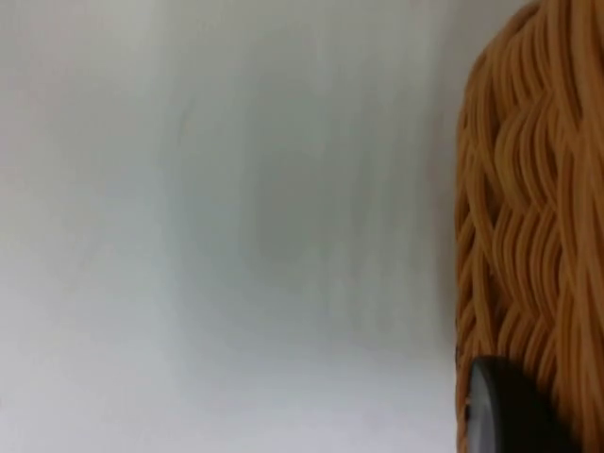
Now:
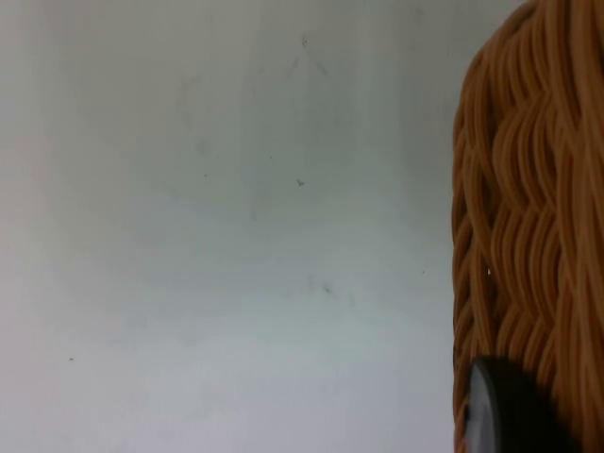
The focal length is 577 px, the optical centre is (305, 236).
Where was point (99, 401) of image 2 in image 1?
out of view
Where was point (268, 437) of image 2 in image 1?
out of view
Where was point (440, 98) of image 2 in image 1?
out of view
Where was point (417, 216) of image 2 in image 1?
out of view
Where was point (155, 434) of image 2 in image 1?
out of view
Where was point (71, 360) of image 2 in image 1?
out of view
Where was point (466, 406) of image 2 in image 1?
on the gripper
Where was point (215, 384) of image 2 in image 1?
out of view
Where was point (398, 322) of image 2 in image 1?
out of view
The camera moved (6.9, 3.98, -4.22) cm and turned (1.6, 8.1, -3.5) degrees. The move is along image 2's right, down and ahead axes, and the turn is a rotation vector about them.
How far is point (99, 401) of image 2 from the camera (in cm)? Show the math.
Same point in image 1: out of view, so can't triangulate
Estimated depth ≈ 26.7 cm
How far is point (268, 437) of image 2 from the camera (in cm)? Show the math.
Same point in image 1: out of view, so can't triangulate
Estimated depth ≈ 30.3 cm
